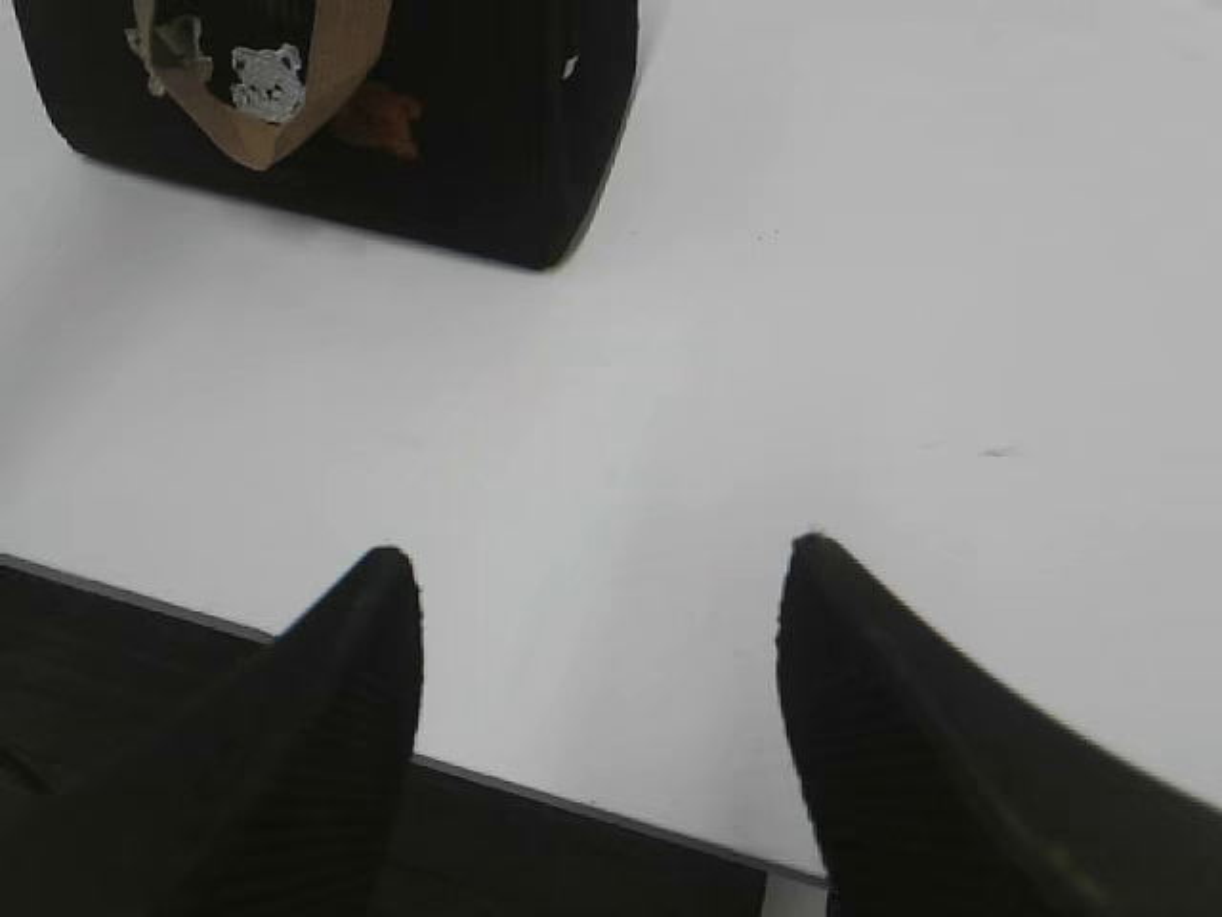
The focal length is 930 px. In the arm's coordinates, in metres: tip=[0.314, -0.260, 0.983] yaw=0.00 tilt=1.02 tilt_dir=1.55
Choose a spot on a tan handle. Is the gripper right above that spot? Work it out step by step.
Tan handle: pixel (350, 27)
Going straight down, the gripper lands at: (574, 880)
Gap right in the image ~ -0.086 m
Gap up in the image ~ 0.275 m
Image right, in the arm's axes = (cos(yaw), sin(yaw)) = (cos(0.00), sin(0.00)) = (1.000, 0.000)
Image up, in the arm's axes = (-sin(yaw), cos(yaw)) = (0.000, 1.000)
Move = gap right * image right + gap up * image up = -0.086 * (1.000, 0.000) + 0.275 * (0.000, 1.000) = (-0.086, 0.275) m
Target = tip + move = (0.314, -0.260) + (-0.086, 0.275) = (0.228, 0.015) m
Distance to move = sqrt((-0.086)**2 + 0.275**2) = 0.288 m
Lined up (within 0.02 m)? 0.288 >= 0.02, so no
